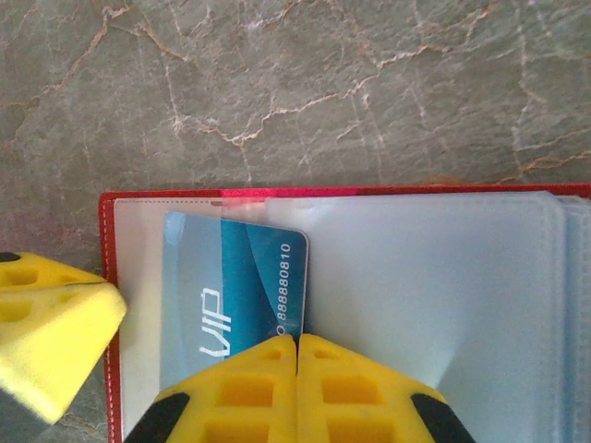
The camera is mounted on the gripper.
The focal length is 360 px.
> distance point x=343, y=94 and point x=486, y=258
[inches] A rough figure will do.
2 in
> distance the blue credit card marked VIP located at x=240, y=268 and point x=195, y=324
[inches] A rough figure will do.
1 in
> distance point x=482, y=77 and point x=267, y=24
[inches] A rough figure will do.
2 in
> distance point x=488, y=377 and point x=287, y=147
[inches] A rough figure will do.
3 in
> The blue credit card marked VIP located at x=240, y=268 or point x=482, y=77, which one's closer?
Point x=482, y=77 is the nearer one.
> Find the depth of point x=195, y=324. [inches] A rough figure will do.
4 in or so.
